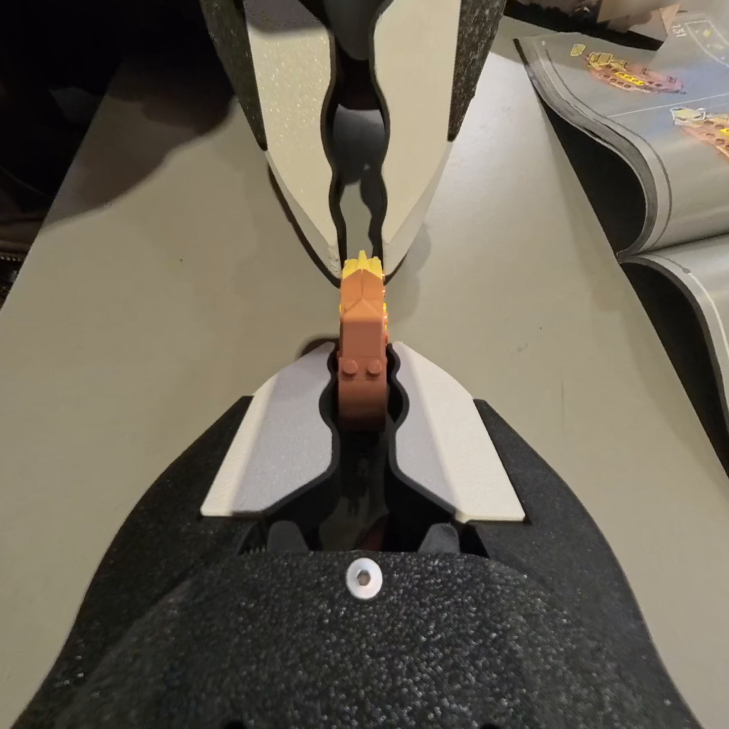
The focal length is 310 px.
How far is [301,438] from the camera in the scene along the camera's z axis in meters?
0.08

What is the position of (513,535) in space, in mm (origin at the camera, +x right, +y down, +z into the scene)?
(29, 34, 61)

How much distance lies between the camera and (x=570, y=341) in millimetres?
157

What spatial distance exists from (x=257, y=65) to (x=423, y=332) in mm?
121

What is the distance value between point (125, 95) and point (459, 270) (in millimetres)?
245

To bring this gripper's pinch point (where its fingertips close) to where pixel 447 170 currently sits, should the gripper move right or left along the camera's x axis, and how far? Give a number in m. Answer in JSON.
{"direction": "right", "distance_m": 0.050}

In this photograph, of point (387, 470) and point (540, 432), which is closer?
point (387, 470)

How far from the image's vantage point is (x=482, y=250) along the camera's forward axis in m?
0.17

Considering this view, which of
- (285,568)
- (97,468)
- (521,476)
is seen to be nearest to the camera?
(285,568)

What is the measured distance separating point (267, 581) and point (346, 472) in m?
0.09

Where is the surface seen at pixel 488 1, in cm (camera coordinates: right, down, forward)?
(3.7, -10.7, 9.1)

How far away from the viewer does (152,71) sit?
8.08 inches

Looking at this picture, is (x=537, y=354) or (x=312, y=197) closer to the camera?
(x=312, y=197)

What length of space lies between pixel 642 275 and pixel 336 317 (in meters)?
0.17

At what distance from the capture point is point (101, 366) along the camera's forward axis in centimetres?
15.5

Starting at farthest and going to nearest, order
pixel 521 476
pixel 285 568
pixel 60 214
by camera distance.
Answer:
pixel 60 214 > pixel 521 476 > pixel 285 568

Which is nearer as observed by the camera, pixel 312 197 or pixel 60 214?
pixel 312 197

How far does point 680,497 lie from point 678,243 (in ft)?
0.41

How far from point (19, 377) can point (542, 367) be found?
0.26 m

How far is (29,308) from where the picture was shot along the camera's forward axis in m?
0.16

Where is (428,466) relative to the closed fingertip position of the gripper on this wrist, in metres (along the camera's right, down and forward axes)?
(0.016, 0.033, -0.071)

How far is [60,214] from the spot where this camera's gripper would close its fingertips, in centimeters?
19.5

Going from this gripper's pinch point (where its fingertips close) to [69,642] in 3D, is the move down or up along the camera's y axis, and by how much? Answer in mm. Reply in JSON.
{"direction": "down", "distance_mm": 50}

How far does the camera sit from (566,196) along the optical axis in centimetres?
17.8

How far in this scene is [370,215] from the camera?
0.578ft

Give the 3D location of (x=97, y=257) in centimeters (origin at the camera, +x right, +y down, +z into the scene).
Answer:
(-14.9, -6.0, 17.0)

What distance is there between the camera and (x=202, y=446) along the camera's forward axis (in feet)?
0.25
